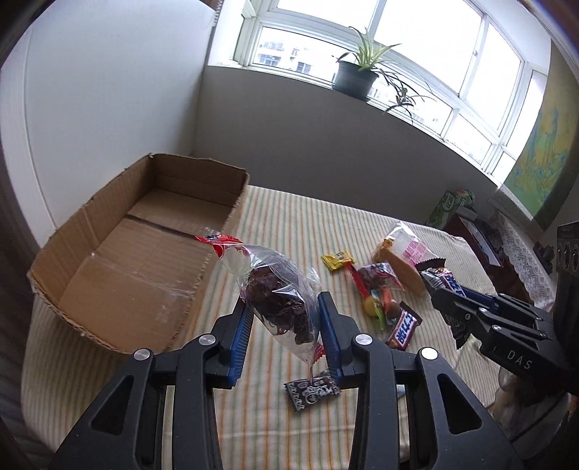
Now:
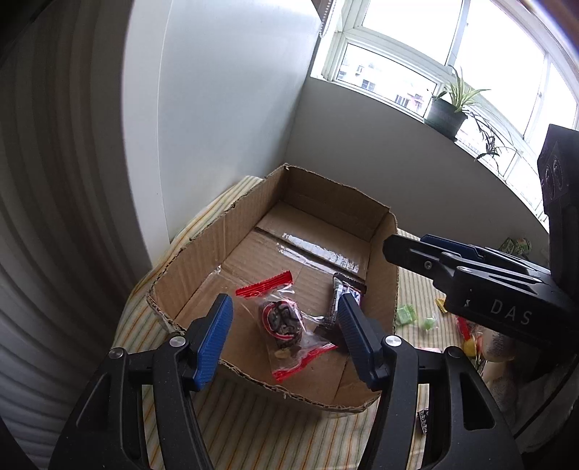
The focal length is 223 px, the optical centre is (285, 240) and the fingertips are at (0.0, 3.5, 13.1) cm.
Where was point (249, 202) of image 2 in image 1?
[111, 193]
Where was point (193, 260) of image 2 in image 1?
[63, 248]
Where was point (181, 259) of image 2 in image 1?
[51, 247]
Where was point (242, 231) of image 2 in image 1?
[111, 220]
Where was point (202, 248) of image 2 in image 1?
[69, 237]
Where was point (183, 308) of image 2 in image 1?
[65, 289]
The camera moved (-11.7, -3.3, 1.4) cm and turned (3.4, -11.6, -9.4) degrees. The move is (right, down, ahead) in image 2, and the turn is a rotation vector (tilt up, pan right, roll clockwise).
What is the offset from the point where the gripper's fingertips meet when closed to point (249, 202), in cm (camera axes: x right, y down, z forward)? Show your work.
Same point in image 1: (111, 193)
Lens distortion: too large to triangulate
Depth by eye ≈ 23.2 cm
Right of the camera = (x - centre x) * depth / focal length = (249 - 285) * 23.2 / 223 = -3.7 cm
Down from the camera = (y - centre y) * depth / focal length = (202 - 240) * 23.2 / 223 = -4.0 cm
From the fingertips = (right, down, depth) - fingertips = (-3.7, -4.0, 23.2) - (0.0, 3.5, 13.1) = (-3.7, -7.5, 10.1) cm
If I closed now, would that point be between the fingertips? no
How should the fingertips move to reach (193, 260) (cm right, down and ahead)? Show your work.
Same point in image 1: (63, 248)
Lens distortion: too large to triangulate
Depth by eye ≈ 16.7 cm
Right of the camera ≈ -7.4 cm
Down from the camera ≈ 1.7 cm
From the fingertips = (right, down, depth) - fingertips = (-7.4, 1.7, 16.7) - (0.0, 3.5, 13.1) = (-7.4, -1.8, 3.6) cm
If I closed now, would that point be between the fingertips? no
